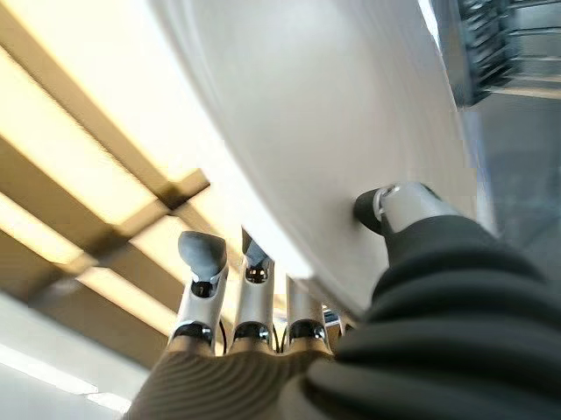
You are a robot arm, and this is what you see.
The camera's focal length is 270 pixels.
(1) So how far away from us is the surface at (534, 35) in this picture? A rough figure will do.
Solution: 28 cm
